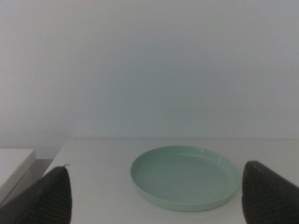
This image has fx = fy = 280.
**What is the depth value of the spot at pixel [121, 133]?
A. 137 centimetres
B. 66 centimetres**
B

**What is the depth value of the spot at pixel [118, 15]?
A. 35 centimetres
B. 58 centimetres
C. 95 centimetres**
B

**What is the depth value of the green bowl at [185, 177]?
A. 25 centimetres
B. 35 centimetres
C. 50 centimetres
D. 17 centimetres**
C

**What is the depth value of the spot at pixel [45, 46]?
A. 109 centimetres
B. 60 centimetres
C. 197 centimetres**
B

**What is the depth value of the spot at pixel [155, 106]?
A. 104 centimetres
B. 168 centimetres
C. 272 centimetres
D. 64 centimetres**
D

